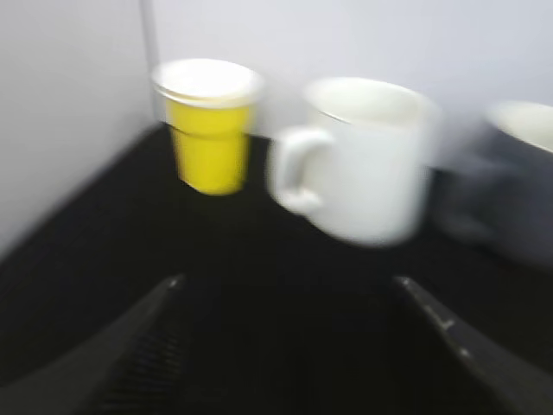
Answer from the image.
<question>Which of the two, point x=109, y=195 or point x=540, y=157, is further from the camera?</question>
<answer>point x=109, y=195</answer>
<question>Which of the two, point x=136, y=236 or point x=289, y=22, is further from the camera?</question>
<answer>point x=289, y=22</answer>
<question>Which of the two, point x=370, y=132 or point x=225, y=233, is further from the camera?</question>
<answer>point x=225, y=233</answer>
